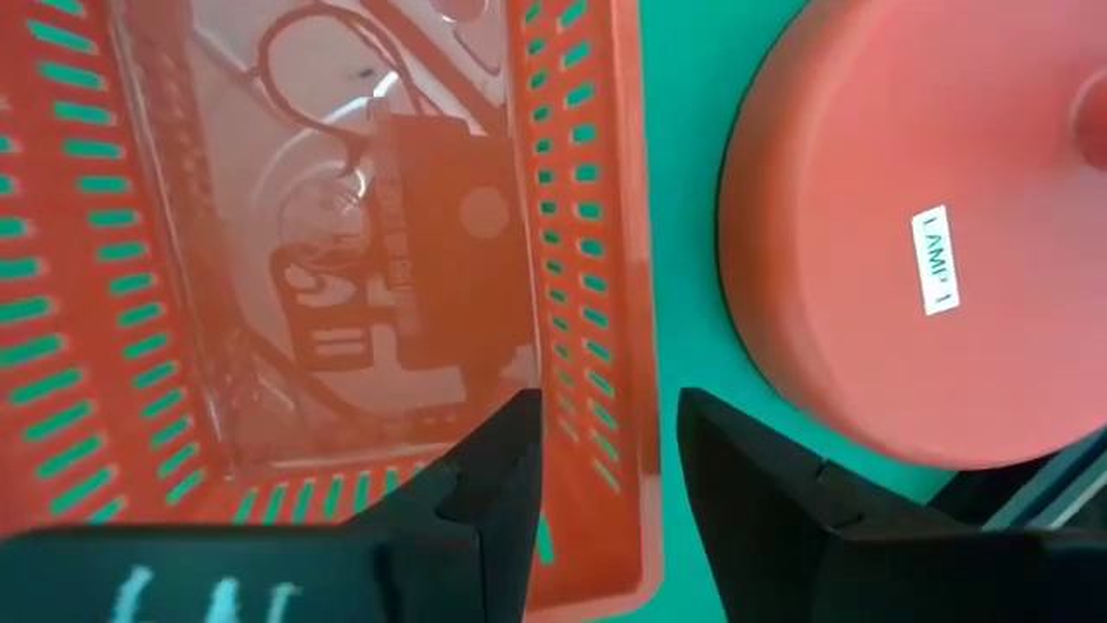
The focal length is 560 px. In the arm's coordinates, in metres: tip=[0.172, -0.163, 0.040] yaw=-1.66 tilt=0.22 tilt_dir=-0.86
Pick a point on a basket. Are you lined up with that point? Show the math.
Basket: pixel (135, 364)
Where the gripper would land: (610, 409)
Gap right in the picture ≈ -0.097 m
Gap up in the picture ≈ 0.005 m
Picture right, in the arm's axes = (cos(yaw), sin(yaw)) = (cos(-1.66), sin(-1.66)) = (-0.089, -0.996)
Picture up, in the arm's axes = (-sin(yaw), cos(yaw)) = (0.996, -0.089)
Move = gap right · picture right + gap up · picture up = -0.097 · (-0.089, -0.996) + 0.005 · (0.996, -0.089) = (0.014, 0.096) m
Goal = tip + move = (0.172, -0.163) + (0.014, 0.096) = (0.186, -0.067) m
Distance to move = √(0.014² + 0.096²) = 0.097 m
Lined up (within 0.02 m)? 0.097 ≥ 0.02, so no
